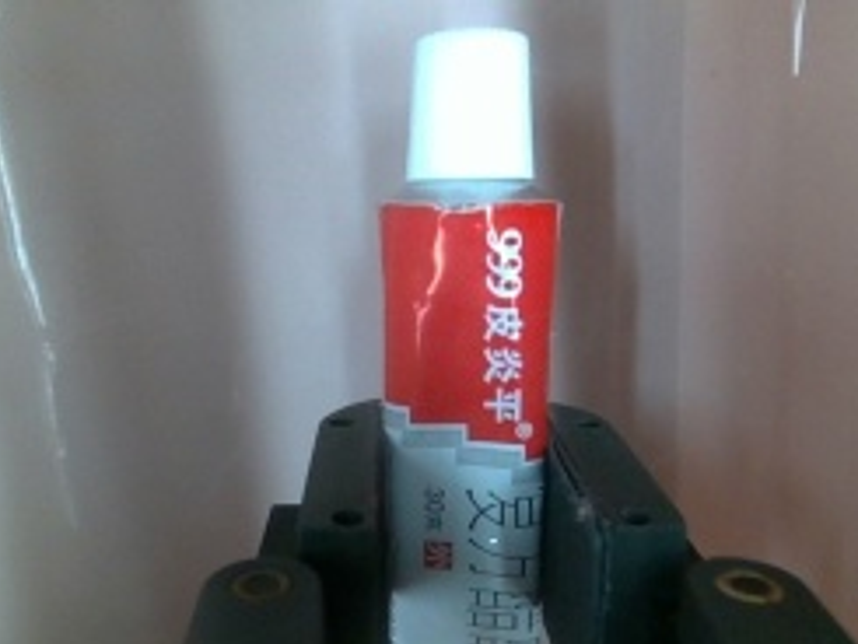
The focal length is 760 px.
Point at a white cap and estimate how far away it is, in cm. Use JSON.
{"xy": [471, 78], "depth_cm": 8.1}
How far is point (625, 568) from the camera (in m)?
0.075
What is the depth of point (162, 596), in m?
0.134
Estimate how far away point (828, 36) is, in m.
0.110
